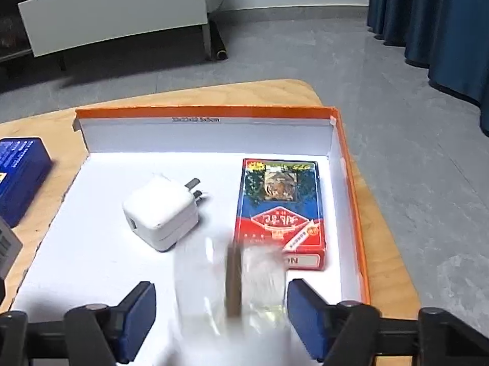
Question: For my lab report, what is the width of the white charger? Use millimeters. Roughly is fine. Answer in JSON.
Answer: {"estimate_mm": 59}

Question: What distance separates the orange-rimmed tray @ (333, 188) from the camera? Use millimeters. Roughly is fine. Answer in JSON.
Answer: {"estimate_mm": 265}

